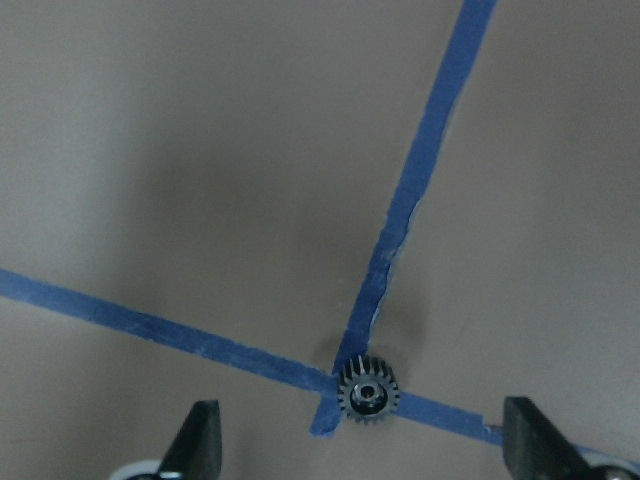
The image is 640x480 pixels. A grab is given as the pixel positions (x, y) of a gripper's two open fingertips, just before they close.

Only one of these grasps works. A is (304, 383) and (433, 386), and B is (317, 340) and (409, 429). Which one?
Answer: A

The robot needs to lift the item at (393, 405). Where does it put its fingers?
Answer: [[308, 386], [428, 390]]

